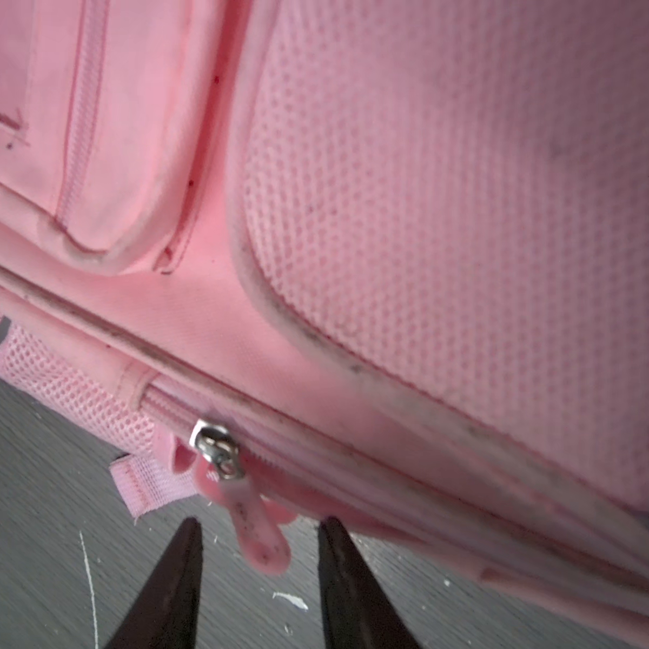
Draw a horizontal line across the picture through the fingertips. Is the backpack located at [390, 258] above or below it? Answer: Above.
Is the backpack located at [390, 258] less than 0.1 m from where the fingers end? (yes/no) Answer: Yes.
